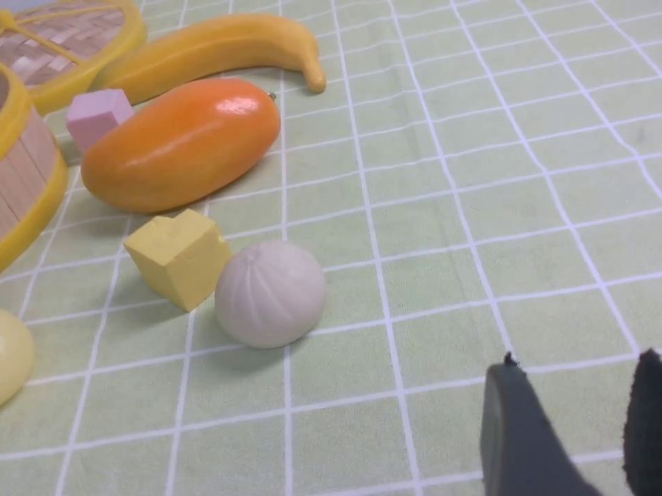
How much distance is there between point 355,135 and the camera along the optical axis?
41.1cm

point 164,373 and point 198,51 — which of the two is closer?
point 164,373

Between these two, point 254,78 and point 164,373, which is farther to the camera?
point 254,78

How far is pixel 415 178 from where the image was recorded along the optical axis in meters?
0.364

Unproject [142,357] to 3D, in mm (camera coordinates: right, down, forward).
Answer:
(-91, 53, 302)

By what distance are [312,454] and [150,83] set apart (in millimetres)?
350

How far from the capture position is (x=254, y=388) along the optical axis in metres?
0.276

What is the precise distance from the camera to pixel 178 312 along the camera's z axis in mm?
320

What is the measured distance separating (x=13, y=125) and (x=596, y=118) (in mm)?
345

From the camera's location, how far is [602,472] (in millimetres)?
221

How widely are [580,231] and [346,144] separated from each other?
159 mm

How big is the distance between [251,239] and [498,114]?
175mm

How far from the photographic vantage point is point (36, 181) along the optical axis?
397 millimetres

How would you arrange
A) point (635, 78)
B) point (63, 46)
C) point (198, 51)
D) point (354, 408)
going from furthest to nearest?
point (63, 46), point (198, 51), point (635, 78), point (354, 408)

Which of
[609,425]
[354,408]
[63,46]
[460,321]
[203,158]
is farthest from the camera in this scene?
[63,46]

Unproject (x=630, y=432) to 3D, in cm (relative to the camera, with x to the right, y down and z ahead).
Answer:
(5.2, 3.2, 10.9)

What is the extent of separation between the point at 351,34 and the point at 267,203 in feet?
0.713

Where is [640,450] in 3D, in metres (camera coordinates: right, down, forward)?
(0.051, 0.034, 0.104)

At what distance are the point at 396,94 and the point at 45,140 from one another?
23.8 cm

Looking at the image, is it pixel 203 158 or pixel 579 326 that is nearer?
pixel 579 326

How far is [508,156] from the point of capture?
362mm

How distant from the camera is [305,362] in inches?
11.07

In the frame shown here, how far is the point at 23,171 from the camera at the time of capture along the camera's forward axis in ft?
1.258
